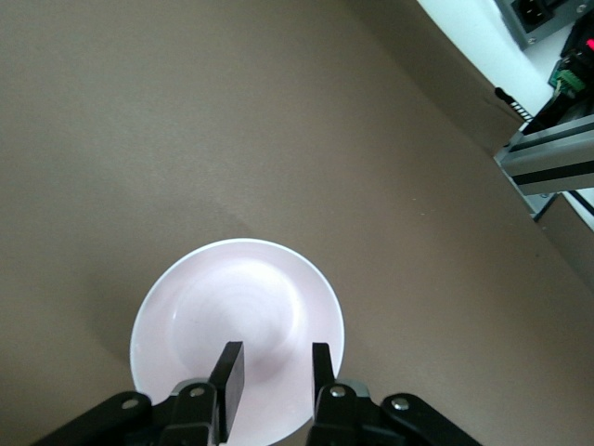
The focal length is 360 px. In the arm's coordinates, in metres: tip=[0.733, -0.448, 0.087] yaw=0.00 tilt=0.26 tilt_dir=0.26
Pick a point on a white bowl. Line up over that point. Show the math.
White bowl: at (252, 292)
Where the gripper would land: (260, 328)
Offset right in the image ~ -0.004 m
Offset up in the image ~ 0.022 m
Image right, in the arm's axes = (cos(yaw), sin(yaw)) = (cos(0.00), sin(0.00)) = (1.000, 0.000)
Image up, in the arm's axes = (-sin(yaw), cos(yaw)) = (0.000, 1.000)
Move = offset right * image right + offset up * image up = -0.004 * (1.000, 0.000) + 0.022 * (0.000, 1.000) = (-0.004, 0.022) m
Target = tip + move = (0.733, -0.448) + (-0.004, 0.022) = (0.729, -0.426) m
Length of the move = sqrt((-0.004)**2 + 0.022**2) = 0.022 m
Lined up before moving (within 0.02 m)? 0.022 >= 0.02, so no
